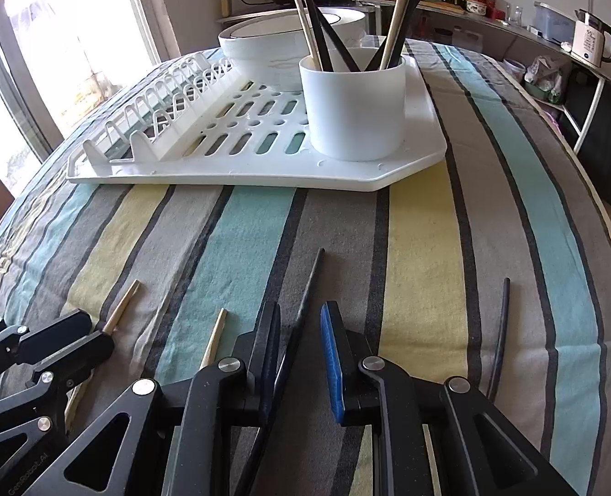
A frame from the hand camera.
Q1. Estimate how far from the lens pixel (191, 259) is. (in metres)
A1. 0.157 m

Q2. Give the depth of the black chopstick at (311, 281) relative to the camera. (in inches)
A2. 5.5 in

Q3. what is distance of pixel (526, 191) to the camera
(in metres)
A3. 0.161 m

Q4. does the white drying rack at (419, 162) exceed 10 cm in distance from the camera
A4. yep

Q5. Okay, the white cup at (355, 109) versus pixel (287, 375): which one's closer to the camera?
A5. pixel (287, 375)

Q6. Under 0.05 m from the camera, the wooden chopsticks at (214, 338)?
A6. nope

